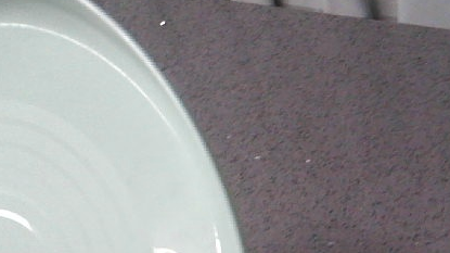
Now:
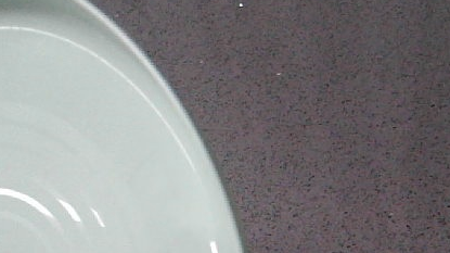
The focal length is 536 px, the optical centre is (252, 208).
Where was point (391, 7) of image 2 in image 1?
[437, 96]
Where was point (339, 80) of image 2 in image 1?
[370, 182]
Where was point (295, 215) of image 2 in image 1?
out of view
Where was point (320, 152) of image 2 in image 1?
out of view
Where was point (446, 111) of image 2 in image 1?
out of view
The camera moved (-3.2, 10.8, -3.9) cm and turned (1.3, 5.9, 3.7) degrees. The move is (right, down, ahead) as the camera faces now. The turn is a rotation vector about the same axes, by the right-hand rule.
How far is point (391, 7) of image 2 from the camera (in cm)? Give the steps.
In image 1: (437, 96)
Lens distortion: small
With the camera's turn undone = (437, 96) rotated by (-1.3, -5.9, -3.7) degrees = (370, 102)
Disparity in y = 102 - 7 = 95 px
Pixels from centre = 102 - 208 = -106 px
Depth = (focal length * move down - pixels from centre * move ahead) / disparity = (536 * 10.8 - (-106) * (-3.9)) / 95 = (5788.8 - 413.4) / 95 = 5375.4 / 95 = 56.6 cm
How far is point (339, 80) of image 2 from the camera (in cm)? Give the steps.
In image 1: (370, 182)
Lens distortion: small
With the camera's turn undone = (370, 182) rotated by (-1.3, -5.9, -3.7) degrees = (312, 189)
Disparity in y = 189 - 80 = 109 px
Pixels from centre = 189 - 208 = -19 px
Depth = (focal length * move down - pixels from centre * move ahead) / disparity = (536 * 10.8 - (-19) * (-3.9)) / 109 = (5788.8 - 74.1) / 109 = 5714.7 / 109 = 52.4 cm
